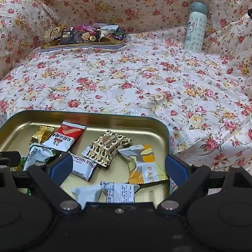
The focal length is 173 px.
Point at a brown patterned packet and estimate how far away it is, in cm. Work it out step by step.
Pixel: (108, 147)
Edge pixels: (93, 161), (120, 134)
Span in pixels = sqrt((120 - 93)^2 + (161 - 134)^2) = 38 px
Actual span ≈ 5.9 cm
Distance = focal length * actual span / span in pixels = 173 * 5.9 / 38 = 26.9 cm
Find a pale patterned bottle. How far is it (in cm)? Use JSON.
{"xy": [195, 27], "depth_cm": 49.4}
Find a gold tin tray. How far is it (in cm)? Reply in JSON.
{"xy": [93, 116], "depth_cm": 29.8}
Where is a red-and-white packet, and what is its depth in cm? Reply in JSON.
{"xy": [67, 134], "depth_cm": 28.5}
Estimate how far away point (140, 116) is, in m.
0.281
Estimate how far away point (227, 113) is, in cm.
31.1
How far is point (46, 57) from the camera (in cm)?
52.9
